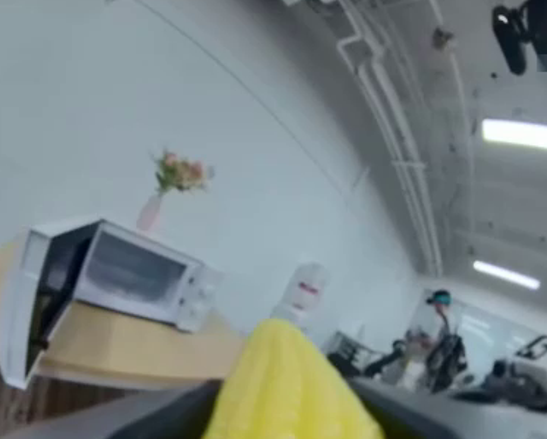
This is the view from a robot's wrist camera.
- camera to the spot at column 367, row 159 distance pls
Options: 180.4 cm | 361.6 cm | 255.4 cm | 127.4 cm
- 255.4 cm
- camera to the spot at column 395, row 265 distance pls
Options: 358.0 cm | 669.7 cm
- 358.0 cm
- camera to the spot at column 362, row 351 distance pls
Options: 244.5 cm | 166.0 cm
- 244.5 cm
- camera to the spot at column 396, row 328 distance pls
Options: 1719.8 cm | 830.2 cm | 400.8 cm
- 400.8 cm
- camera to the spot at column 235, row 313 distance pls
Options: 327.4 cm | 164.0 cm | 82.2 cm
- 164.0 cm
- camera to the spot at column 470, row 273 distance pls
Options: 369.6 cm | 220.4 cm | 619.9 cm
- 369.6 cm
